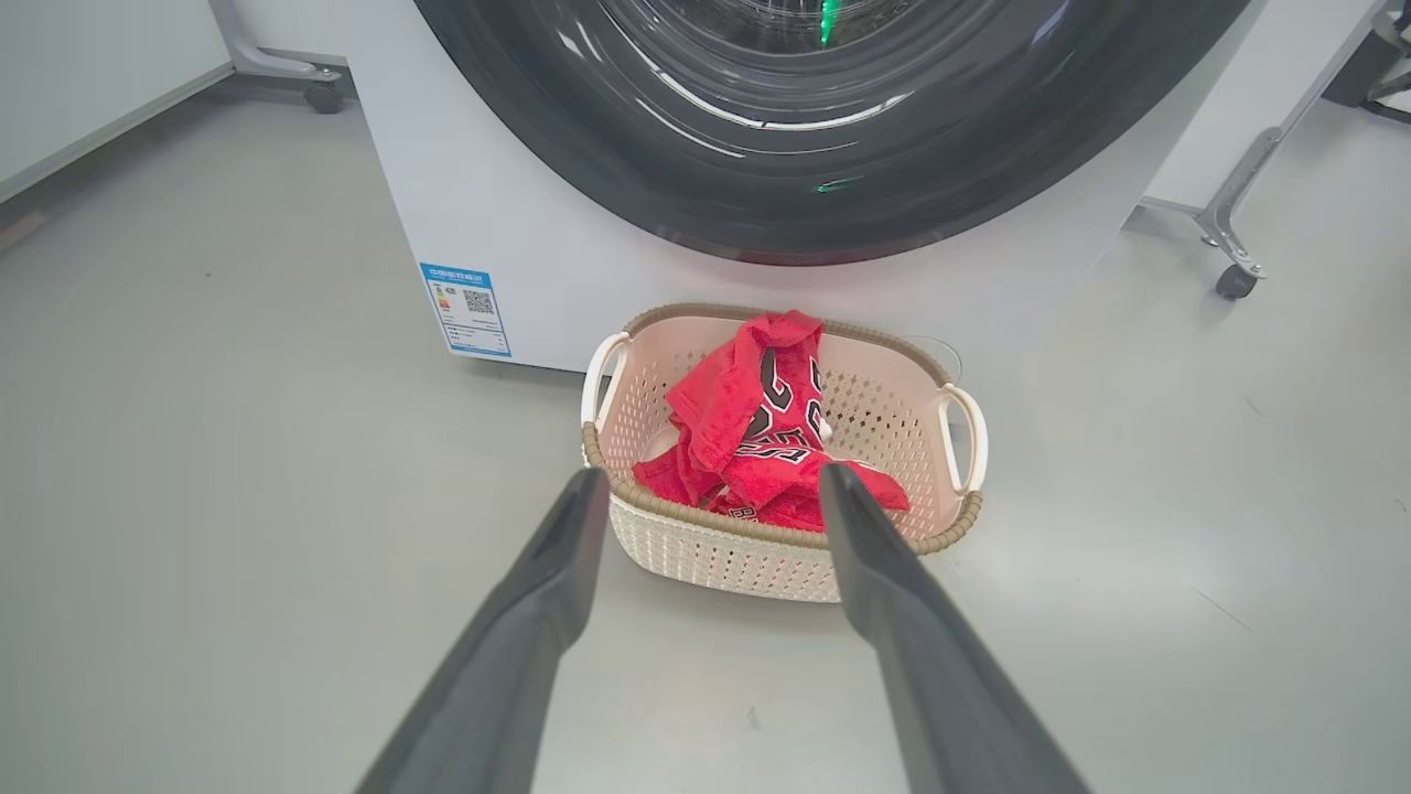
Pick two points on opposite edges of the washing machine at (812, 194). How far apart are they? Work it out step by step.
Physical span ~ 54.6 cm
Opposite edges: (392, 194), (1141, 194)
Span in pixels = 1141 - 392 = 749 px
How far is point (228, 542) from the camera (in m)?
0.401
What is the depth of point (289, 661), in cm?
35.9
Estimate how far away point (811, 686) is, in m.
0.422
